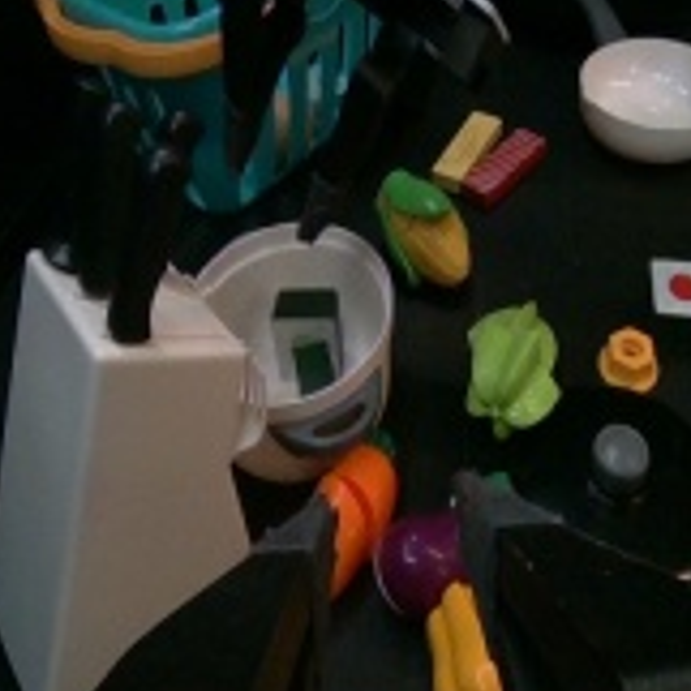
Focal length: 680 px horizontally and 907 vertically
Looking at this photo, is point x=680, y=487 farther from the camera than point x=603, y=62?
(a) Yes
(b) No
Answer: (b)
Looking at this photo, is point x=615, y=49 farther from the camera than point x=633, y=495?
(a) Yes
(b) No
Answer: (a)
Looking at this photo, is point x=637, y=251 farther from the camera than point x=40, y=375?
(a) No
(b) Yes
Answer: (b)
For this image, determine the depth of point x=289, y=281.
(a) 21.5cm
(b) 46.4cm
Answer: (b)
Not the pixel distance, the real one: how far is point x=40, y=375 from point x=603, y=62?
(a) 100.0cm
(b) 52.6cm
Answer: (b)
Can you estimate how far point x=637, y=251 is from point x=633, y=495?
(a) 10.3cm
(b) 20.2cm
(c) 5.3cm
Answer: (b)
